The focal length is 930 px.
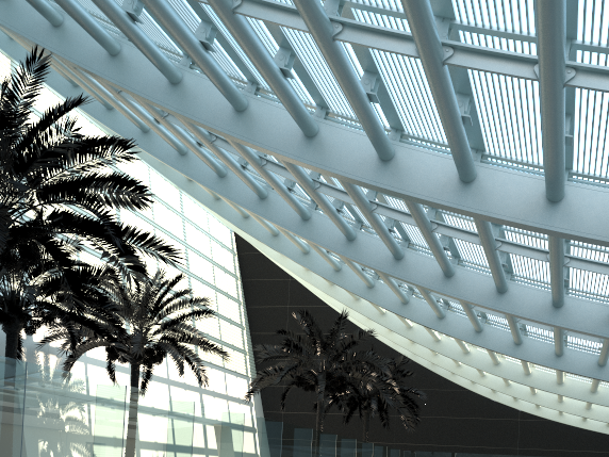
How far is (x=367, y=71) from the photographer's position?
9.67 meters

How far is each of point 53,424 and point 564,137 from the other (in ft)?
24.1

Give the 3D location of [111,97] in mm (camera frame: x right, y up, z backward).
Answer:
(-3480, 2293, -17447)

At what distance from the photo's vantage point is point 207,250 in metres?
40.5

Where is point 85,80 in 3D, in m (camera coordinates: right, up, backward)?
(-3.76, 2.47, -16.69)

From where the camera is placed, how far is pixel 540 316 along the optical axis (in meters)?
16.0

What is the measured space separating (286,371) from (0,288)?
1208 centimetres

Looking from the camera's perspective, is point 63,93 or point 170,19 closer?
point 170,19

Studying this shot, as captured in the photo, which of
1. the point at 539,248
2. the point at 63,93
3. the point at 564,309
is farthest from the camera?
the point at 63,93

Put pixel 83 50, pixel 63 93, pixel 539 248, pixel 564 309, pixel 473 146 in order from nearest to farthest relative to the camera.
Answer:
pixel 473 146
pixel 83 50
pixel 539 248
pixel 564 309
pixel 63 93

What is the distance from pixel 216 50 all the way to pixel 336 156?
1.79m

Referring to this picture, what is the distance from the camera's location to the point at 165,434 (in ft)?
50.9

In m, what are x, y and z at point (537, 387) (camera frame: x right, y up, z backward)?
(6.87, -4.63, -27.40)

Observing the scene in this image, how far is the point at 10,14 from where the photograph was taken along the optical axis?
1288 centimetres

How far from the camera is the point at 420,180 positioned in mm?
10788

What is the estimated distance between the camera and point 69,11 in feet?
36.8

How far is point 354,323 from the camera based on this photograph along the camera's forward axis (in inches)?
1672

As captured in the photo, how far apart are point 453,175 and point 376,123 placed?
4.09 feet

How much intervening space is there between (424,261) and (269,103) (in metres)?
6.18

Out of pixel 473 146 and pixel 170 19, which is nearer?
pixel 170 19

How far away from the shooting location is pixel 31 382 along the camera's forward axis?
11.6m

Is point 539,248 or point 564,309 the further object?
point 564,309

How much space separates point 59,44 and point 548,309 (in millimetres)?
8851
